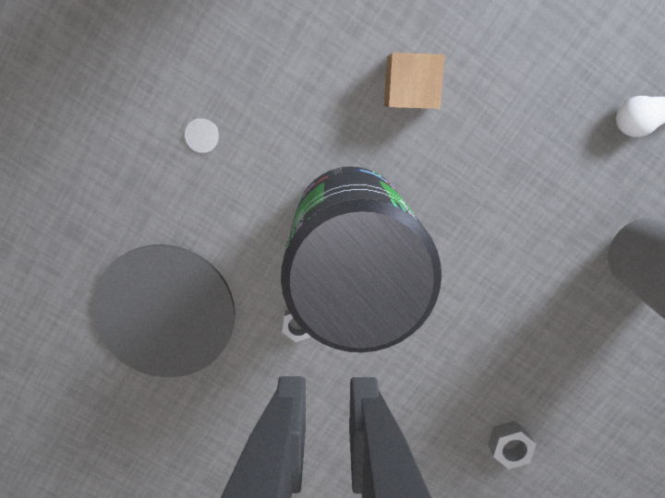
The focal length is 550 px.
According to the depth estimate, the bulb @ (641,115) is twelve inches from the camera.
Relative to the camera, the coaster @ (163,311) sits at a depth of fourteen inches.
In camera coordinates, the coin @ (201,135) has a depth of thirteen inches.
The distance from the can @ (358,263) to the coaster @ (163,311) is seven inches.
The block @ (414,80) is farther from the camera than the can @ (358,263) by three inches.
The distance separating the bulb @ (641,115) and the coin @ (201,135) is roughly ten inches.
